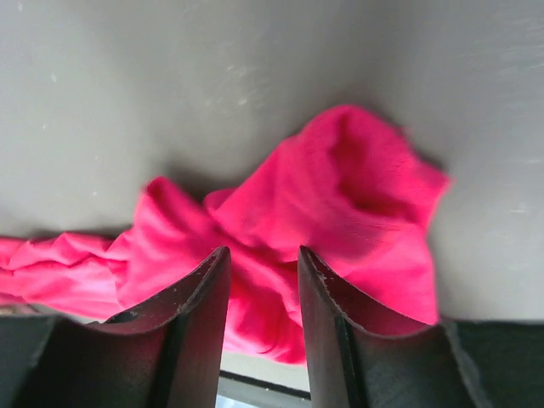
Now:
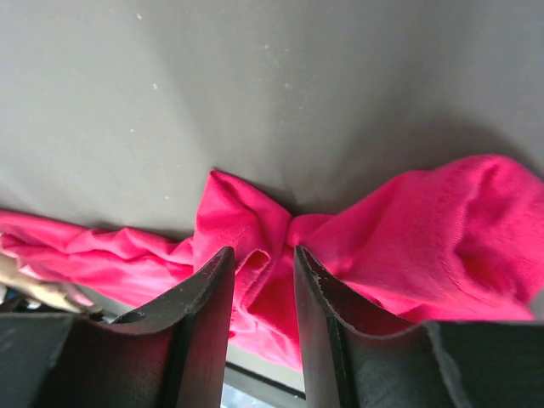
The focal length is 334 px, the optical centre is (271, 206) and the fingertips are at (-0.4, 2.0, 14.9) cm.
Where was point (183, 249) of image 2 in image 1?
[118, 244]
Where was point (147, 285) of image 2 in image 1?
[96, 290]
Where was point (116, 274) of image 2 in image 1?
[65, 284]
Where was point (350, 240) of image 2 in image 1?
[256, 208]
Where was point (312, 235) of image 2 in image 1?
[219, 210]
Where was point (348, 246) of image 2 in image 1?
[255, 214]
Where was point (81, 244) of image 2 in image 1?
[24, 257]
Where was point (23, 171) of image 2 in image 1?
out of view
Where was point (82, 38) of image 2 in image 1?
out of view
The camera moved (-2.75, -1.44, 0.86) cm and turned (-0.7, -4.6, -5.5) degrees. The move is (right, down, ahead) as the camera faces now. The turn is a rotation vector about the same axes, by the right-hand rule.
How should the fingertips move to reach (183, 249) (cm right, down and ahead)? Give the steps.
Match in image 1: (118, 244)
Lens distortion: small
With the camera's turn undone = (118, 244) rotated by (0.7, 4.6, 5.5) degrees = (147, 226)
Parallax in x = 147 - 183 = -36 px
Pixels from centre = 147 - 271 = -124 px
Depth = (focal length * move right - pixels from centre * move ahead) / parallax = (334 * (-2.75) - (-124) * 0.86) / (-36) = (-918.5 - (-106.64)) / (-36) = -811.86 / (-36) = 22.6 cm
Right of the camera = (x - centre x) * depth / focal length = (183 - 271) * 22.6 / 334 = -6.0 cm
Down from the camera = (y - centre y) * depth / focal length = (249 - 206) * 22.6 / 334 = 2.9 cm
From the fingertips = (right, down, depth) - fingertips = (-6.0, 2.9, 22.6) - (-0.4, 2.0, 14.9) = (-5.6, 0.9, 7.7) cm
If I closed now, would that point be between the fingertips? no
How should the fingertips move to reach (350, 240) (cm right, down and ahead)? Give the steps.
Match in image 1: (256, 208)
Lens distortion: small
With the camera's turn undone = (256, 208) rotated by (0.7, 4.6, 5.5) degrees = (283, 204)
Parallax in x = 283 - 350 = -67 px
Pixels from centre = 283 - 271 = 12 px
Depth = (focal length * move right - pixels from centre * move ahead) / parallax = (334 * (-2.75) - 12 * 0.86) / (-67) = (-918.5 - 10.32) / (-67) = -928.82 / (-67) = 13.9 cm
Right of the camera = (x - centre x) * depth / focal length = (350 - 271) * 13.9 / 334 = 3.3 cm
Down from the camera = (y - centre y) * depth / focal length = (240 - 206) * 13.9 / 334 = 1.4 cm
From the fingertips = (right, down, depth) - fingertips = (3.3, 1.4, 13.9) - (-0.4, 2.0, 14.9) = (3.7, -0.6, -1.0) cm
If I closed now, would that point be between the fingertips? maybe
